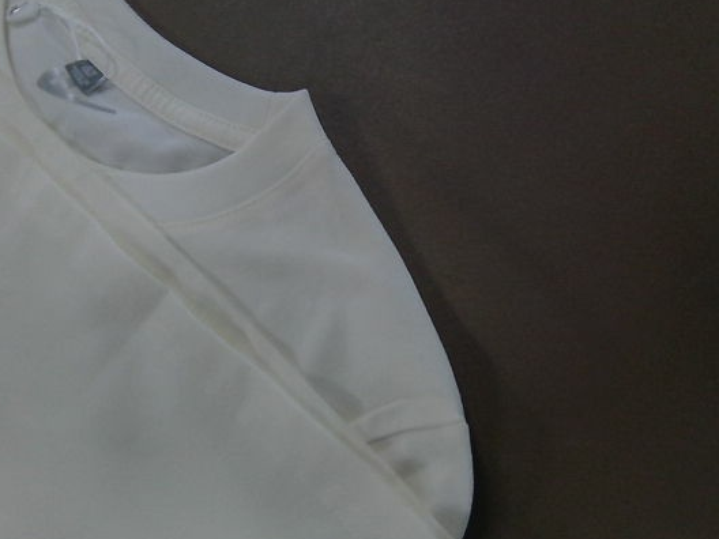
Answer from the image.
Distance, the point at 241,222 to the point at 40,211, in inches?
Best guess: 3.7 inches.
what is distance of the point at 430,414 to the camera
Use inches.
Roughly 8.9 inches.
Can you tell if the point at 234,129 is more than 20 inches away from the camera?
Nope
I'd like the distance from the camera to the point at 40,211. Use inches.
Close to 10.8 inches.
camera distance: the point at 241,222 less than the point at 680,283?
Nope
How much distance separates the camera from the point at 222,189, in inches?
Around 10.1 inches.
